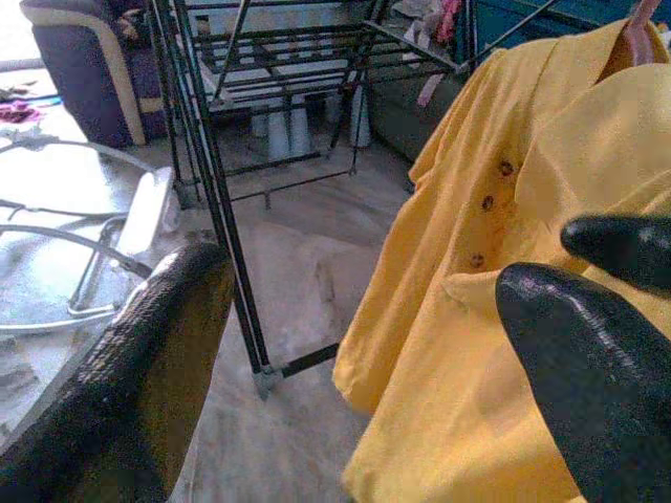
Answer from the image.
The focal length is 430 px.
Estimate the camera's range to point x=115, y=339. Tell me briefly.
=> Relative to the camera, point x=115, y=339 sits at a depth of 6.3 centimeters.
the depth at point x=172, y=62? Tell me briefly.
=> Relative to the camera, point x=172, y=62 sits at a depth of 66.4 centimeters.
Estimate depth: point x=247, y=291. Tell me briefly.
=> The distance from the camera to point x=247, y=291 is 78.5 centimeters.
